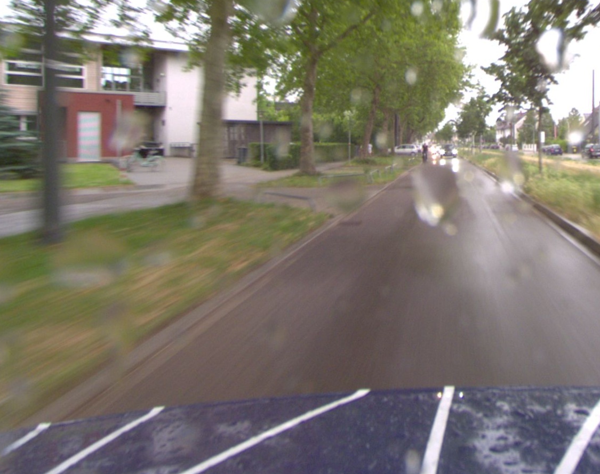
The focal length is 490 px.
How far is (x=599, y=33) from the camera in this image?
8.32 metres

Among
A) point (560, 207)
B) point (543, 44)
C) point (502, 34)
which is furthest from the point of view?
point (502, 34)

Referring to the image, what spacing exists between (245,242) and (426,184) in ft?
37.9

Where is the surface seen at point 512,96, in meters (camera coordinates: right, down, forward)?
(9.77, -6.36, 20.45)

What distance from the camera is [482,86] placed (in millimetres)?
39481

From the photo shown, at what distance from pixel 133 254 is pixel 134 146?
84.2ft

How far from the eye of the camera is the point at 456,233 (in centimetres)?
878

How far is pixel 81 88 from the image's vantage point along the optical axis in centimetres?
3756

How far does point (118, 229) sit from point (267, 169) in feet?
61.7

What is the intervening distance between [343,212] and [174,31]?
11.8 m

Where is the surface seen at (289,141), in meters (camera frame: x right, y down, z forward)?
(-0.49, -6.64, 35.36)

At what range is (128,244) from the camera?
897 cm

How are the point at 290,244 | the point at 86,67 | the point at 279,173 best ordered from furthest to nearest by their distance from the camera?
the point at 86,67 → the point at 279,173 → the point at 290,244

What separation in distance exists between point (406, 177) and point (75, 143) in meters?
18.8

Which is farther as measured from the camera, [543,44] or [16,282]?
[543,44]

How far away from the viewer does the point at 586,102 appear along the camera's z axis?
5410cm

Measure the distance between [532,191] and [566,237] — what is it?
4656 millimetres

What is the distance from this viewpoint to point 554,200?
32.3 feet

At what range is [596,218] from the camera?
7576mm

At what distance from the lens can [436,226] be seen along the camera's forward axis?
9.42 metres

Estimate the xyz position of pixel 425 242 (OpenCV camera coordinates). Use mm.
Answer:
(2138, 149, 8137)

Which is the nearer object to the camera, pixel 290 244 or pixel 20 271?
pixel 20 271

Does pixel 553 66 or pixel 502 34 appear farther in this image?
pixel 502 34
